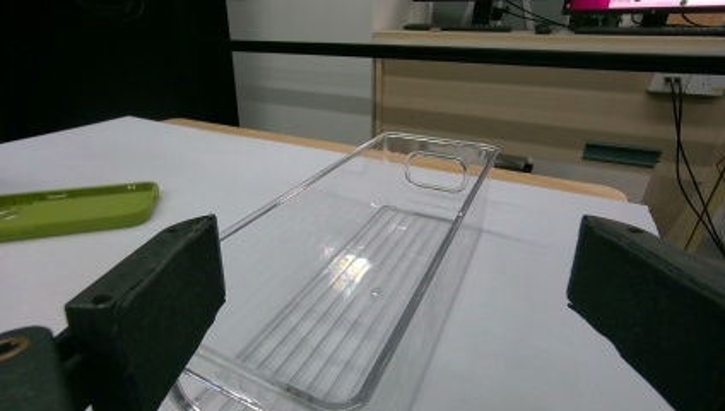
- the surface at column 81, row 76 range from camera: 125.8 cm
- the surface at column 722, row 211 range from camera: 119.6 cm
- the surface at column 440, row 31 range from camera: 143.3 cm
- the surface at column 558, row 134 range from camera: 130.4 cm
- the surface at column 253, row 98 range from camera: 181.4 cm
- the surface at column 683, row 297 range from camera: 6.3 cm
